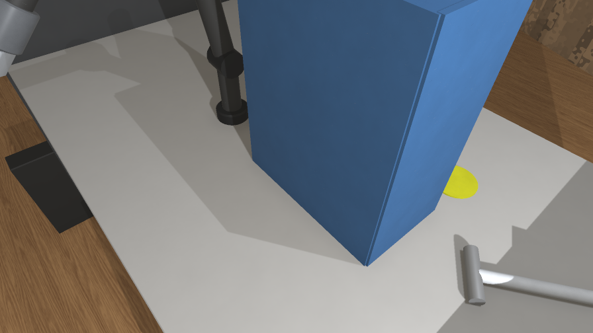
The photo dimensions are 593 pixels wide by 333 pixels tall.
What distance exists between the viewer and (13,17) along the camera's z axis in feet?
1.927

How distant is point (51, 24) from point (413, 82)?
1.254 meters

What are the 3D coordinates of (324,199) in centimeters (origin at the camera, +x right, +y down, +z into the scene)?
(5.4, 6.4, 71.0)

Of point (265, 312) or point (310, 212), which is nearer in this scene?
point (265, 312)

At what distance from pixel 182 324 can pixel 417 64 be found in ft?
1.790

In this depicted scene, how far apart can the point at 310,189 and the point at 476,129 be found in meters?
0.548

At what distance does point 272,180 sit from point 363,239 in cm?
27.7

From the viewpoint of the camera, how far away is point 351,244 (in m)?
0.707

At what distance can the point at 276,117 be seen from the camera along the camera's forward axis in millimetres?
710

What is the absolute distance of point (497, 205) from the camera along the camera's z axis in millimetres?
817

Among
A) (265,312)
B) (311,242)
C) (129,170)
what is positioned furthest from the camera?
(129,170)

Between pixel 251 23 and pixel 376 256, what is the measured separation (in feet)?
1.575

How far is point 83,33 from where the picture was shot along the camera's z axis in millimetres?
1268

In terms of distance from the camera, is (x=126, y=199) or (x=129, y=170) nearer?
(x=126, y=199)

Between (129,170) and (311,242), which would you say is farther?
(129,170)

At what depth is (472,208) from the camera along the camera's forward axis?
0.811 metres

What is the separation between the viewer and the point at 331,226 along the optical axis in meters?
0.736

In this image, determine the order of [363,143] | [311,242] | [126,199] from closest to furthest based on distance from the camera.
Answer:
[363,143], [311,242], [126,199]

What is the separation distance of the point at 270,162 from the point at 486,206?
0.487 m

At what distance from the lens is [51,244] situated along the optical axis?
1.704m

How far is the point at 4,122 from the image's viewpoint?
2.299 m

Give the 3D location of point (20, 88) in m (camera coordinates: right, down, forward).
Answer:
(-0.813, -0.229, 1.091)

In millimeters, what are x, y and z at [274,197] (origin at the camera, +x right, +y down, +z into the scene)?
(-48, 70, 821)
